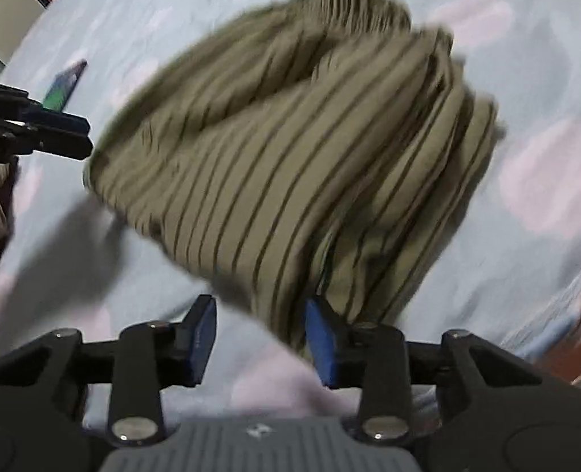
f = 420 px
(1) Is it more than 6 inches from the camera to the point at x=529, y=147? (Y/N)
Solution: Y
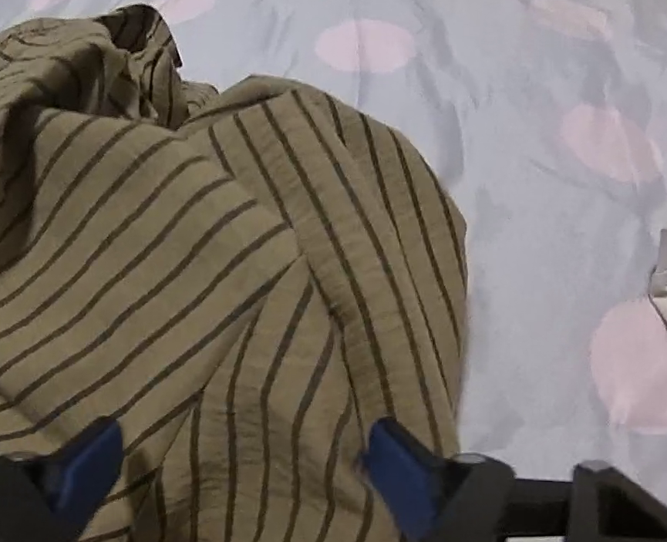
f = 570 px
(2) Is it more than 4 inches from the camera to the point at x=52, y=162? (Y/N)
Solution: Y
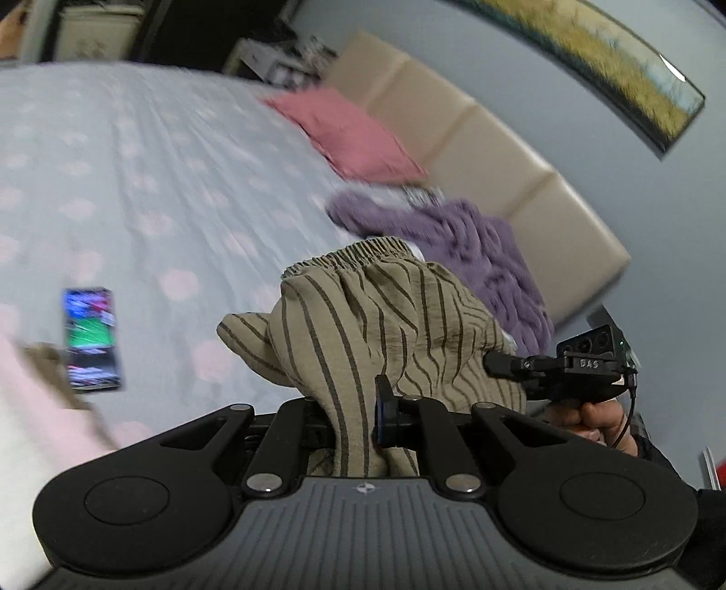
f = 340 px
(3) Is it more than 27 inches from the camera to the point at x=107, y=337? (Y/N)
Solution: N
